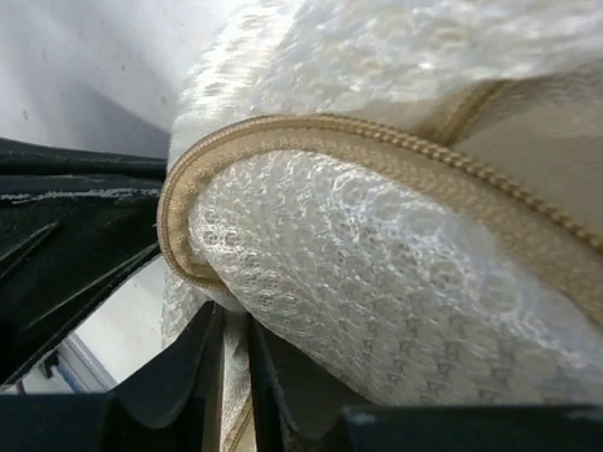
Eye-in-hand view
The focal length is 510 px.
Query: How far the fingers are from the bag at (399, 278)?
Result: 3.0 inches from the fingertips.
